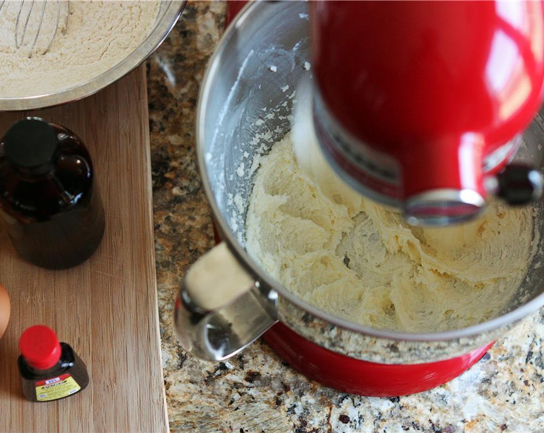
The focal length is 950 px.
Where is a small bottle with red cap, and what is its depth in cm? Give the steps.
Position in the image: (49, 366)
Endpoints: (25, 330), (69, 396)
Size in the image = sqrt((69 - 25)^2 + (396 - 330)^2) = 79 px
Physical size ≈ 5.4 cm
Distance from the camera = focal length * physical size / size in the image = 950 * 5.4 / 79 = 64.9 cm
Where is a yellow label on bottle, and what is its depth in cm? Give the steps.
Position in the image: (56, 387)
Endpoints: (36, 392), (77, 383)
Size in the image = sqrt((77 - 36)^2 + (392 - 383)^2) = 42 px
Physical size ≈ 3.0 cm
Distance from the camera = focal length * physical size / size in the image = 950 * 3.0 / 42 = 67.9 cm
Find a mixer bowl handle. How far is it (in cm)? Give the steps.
Position in the image: (221, 307)
Endpoints: (213, 359), (226, 244)
Size in the image = sqrt((226 - 213)^2 + (359 - 244)^2) = 116 px
Physical size ≈ 7.2 cm
Distance from the camera = focal length * physical size / size in the image = 950 * 7.2 / 116 = 59.0 cm
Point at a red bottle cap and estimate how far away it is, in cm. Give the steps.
Position in the image: (39, 347)
Endpoints: (29, 327), (50, 367)
Size in the image = sqrt((50 - 29)^2 + (367 - 327)^2) = 45 px
Physical size ≈ 3.0 cm
Distance from the camera = focal length * physical size / size in the image = 950 * 3.0 / 45 = 63.3 cm
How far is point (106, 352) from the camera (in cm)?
69.3
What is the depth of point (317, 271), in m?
0.720
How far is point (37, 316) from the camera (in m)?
0.700
